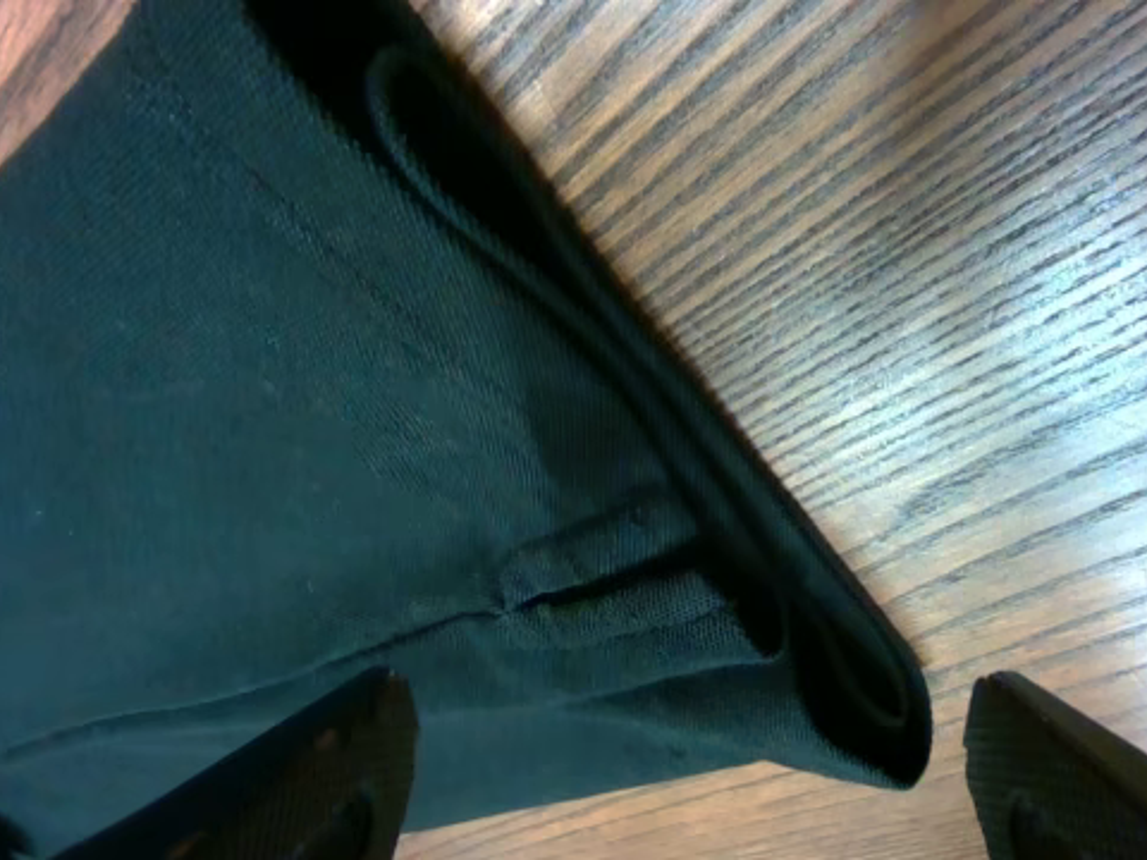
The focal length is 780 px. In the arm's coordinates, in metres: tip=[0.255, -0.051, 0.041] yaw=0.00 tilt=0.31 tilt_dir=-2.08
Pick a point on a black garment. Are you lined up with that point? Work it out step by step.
Black garment: pixel (330, 445)
Where the gripper would land: (734, 452)
Offset right in the picture ≈ -0.072 m
Offset up in the picture ≈ -0.004 m
Picture right, in the arm's axes = (cos(yaw), sin(yaw)) = (cos(0.00), sin(0.00)) = (1.000, 0.000)
Picture up, in the arm's axes = (-sin(yaw), cos(yaw)) = (0.000, 1.000)
Move = offset right × picture right + offset up × picture up = -0.072 × (1.000, 0.000) + (-0.004) × (0.000, 1.000) = (-0.072, -0.004) m
Goal = tip + move = (0.255, -0.051) + (-0.072, -0.004) = (0.183, -0.055) m
Length of the move = √((-0.072)² + (-0.004)²) = 0.072 m
Lined up (within 0.02 m)? 0.072 ≥ 0.02, so no
